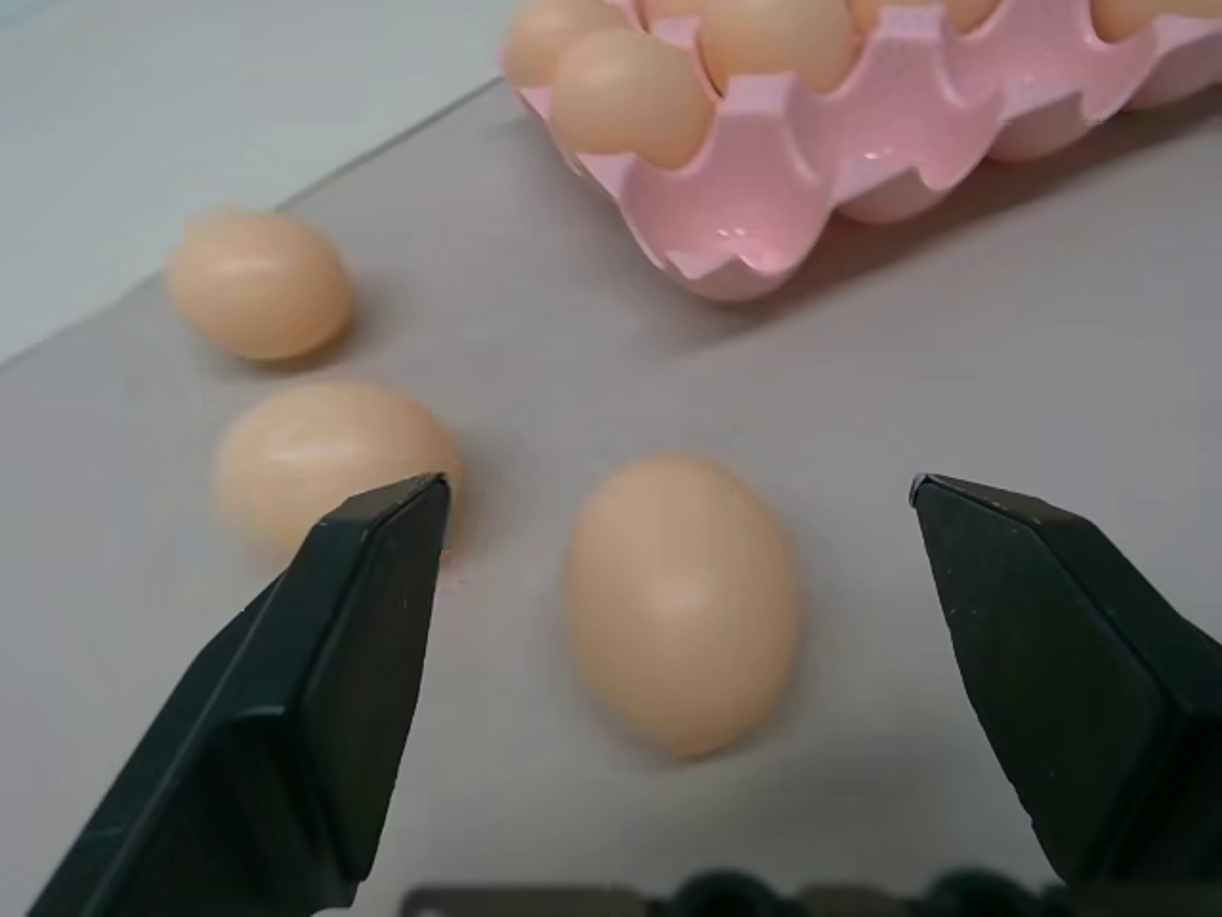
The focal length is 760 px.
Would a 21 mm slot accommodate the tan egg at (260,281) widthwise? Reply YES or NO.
NO.
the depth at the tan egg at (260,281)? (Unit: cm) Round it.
Approx. 19 cm.
